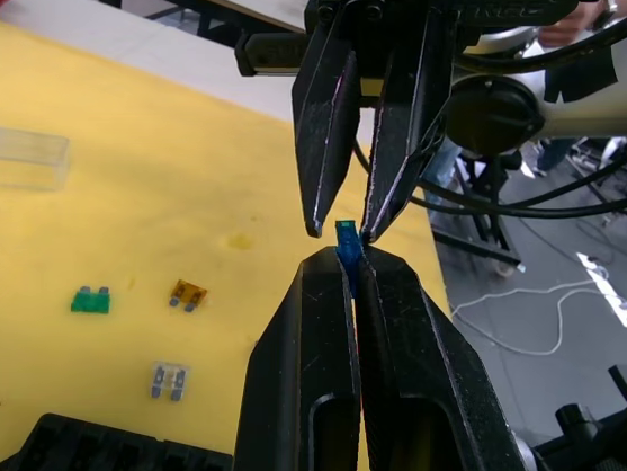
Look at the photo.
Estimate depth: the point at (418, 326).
68 millimeters

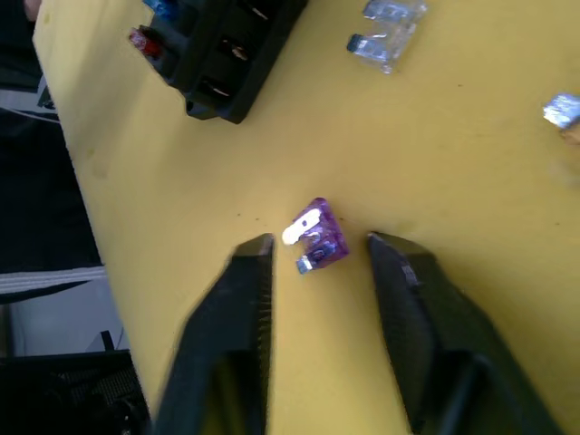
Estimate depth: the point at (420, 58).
92 millimeters

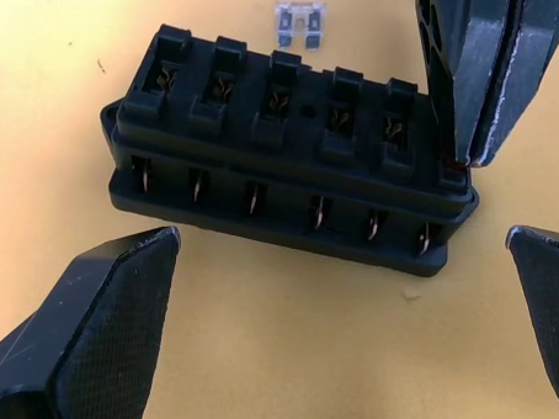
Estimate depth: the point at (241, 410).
121 millimeters

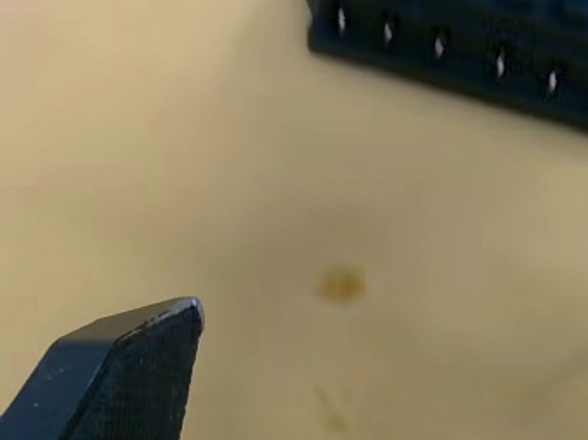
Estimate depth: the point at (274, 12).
217 millimeters

